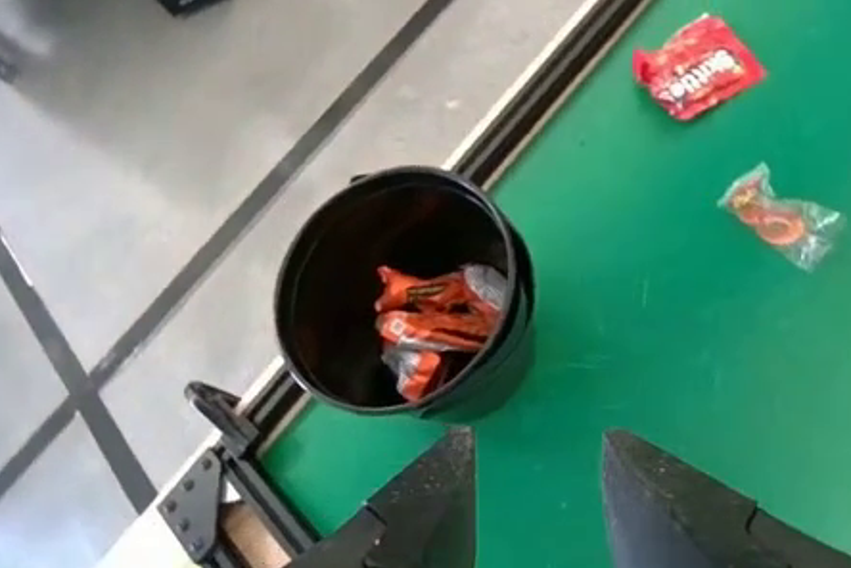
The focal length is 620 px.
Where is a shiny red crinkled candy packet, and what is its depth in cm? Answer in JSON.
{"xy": [702, 70], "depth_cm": 44.2}
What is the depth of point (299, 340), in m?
0.372
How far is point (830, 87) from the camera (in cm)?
41.8
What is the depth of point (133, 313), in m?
1.716
